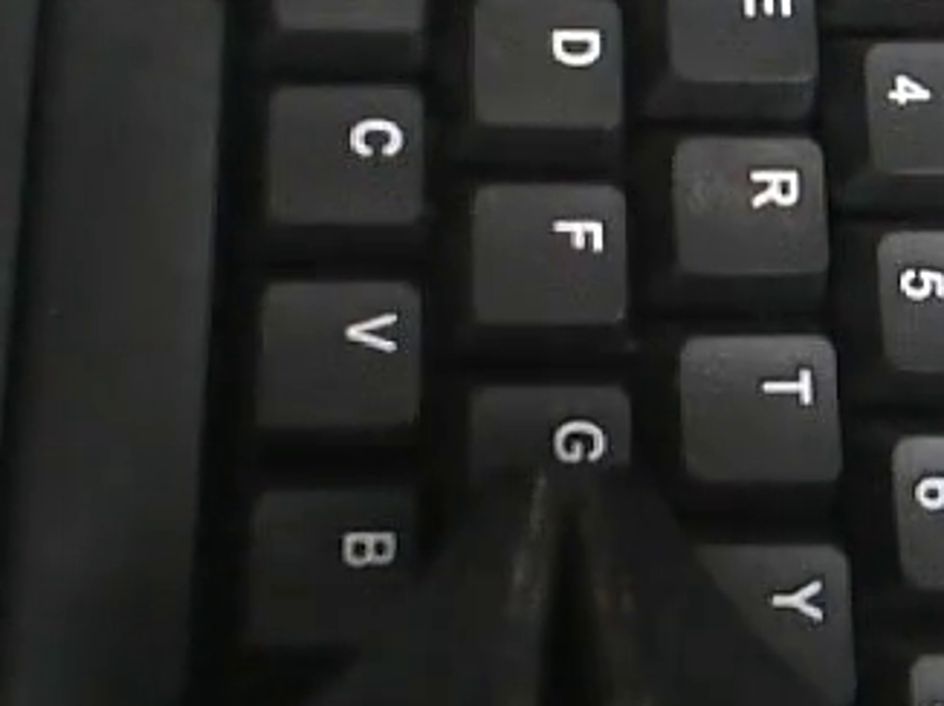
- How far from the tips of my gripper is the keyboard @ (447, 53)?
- 2.3 in
